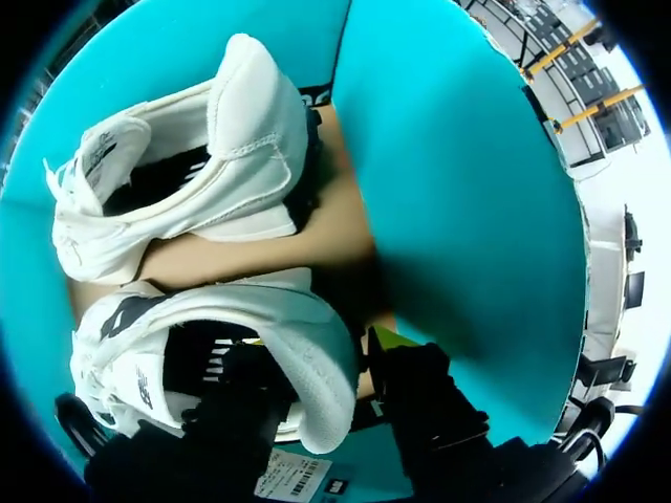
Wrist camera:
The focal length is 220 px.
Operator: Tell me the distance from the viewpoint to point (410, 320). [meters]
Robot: 0.140m.
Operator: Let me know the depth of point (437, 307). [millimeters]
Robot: 102mm.
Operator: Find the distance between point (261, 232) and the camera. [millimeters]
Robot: 148mm.
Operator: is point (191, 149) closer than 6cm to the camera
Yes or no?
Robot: No.
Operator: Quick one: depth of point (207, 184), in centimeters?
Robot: 7.6cm.
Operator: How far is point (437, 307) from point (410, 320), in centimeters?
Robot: 4.3cm.
